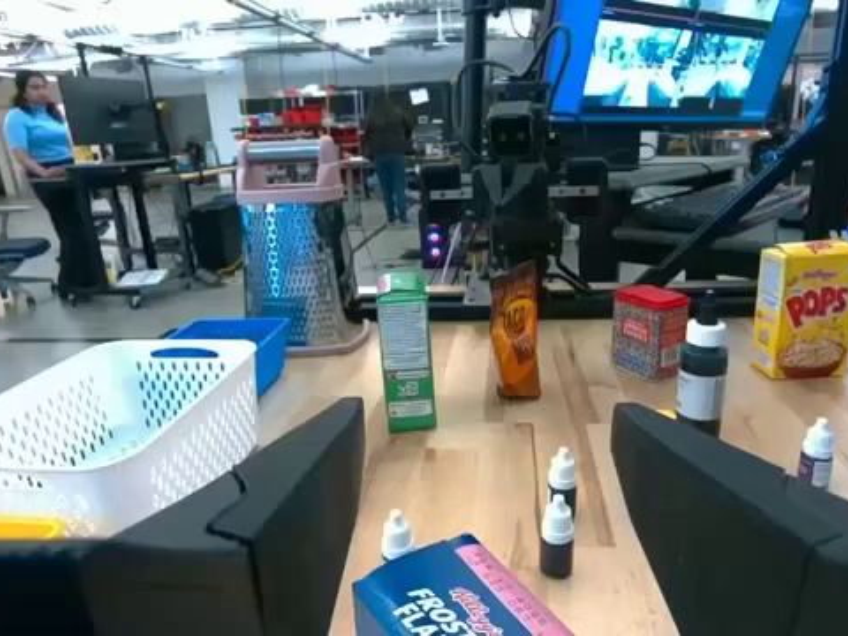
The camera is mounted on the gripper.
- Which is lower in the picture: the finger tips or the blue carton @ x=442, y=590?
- The blue carton @ x=442, y=590.
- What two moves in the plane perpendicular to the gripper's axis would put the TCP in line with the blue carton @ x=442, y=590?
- 9 millimeters left, 70 millimeters down.
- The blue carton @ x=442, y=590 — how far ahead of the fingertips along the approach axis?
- Roughly 29 millimeters.
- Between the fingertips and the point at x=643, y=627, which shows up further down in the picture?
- The point at x=643, y=627.
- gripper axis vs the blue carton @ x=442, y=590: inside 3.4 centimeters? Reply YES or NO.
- NO
